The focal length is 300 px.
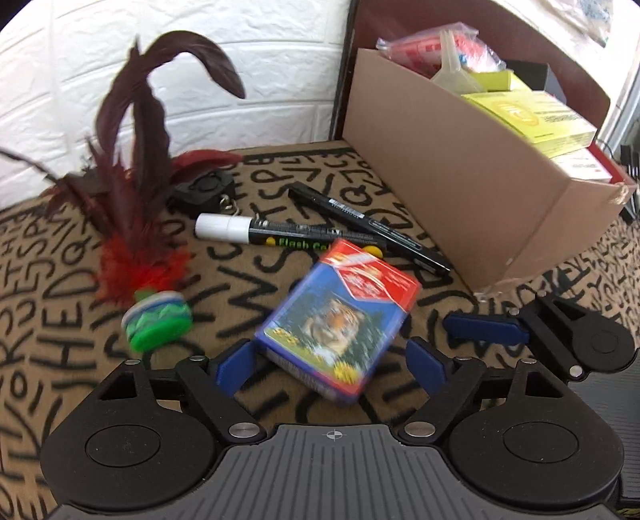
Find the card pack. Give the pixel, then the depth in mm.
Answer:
(338, 316), 160 mm

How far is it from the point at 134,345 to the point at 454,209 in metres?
0.227

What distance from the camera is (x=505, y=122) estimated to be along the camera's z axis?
0.149 meters

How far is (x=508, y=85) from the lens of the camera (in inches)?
7.60

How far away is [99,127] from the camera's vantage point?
123 mm

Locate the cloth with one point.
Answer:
(60,280)

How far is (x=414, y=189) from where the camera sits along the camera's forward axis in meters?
0.251

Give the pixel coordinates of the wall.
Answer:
(260, 80)

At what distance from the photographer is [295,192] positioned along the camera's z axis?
0.785 feet

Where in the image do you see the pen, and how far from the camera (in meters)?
[368, 224], 0.224 meters

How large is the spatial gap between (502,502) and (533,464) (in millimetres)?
12

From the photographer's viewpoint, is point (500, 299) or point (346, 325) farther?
point (500, 299)

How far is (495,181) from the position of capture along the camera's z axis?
6.60 inches

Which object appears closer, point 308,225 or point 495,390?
point 495,390

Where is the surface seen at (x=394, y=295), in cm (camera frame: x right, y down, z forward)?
(3.6, 1.4, 17.3)

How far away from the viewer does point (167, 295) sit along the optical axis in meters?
0.136

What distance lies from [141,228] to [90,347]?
8.4cm

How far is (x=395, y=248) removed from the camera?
222 mm

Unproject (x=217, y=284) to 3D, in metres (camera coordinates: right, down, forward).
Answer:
(-0.075, 0.008, 0.184)

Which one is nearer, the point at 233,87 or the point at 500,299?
the point at 233,87

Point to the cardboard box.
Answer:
(460, 184)

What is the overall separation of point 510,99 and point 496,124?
0.167 ft

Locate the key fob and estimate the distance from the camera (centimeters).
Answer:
[204, 188], 21.8 centimeters
